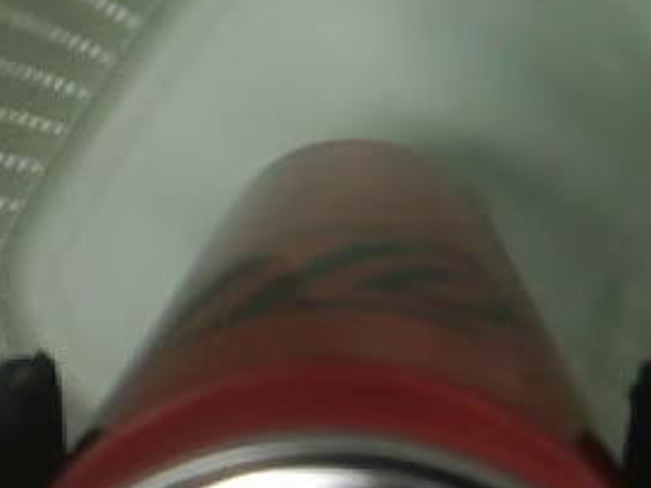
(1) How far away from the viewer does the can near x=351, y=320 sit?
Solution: 102 mm.
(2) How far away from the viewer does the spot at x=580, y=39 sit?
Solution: 275 mm.
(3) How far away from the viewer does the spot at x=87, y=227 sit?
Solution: 282 mm.
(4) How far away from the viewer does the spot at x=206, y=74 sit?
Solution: 277 mm.
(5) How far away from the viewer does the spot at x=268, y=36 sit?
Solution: 277 mm.
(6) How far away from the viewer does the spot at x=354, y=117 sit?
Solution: 277 mm.
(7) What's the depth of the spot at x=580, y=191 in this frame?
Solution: 276 mm.
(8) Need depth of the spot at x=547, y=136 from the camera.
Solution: 276 mm.
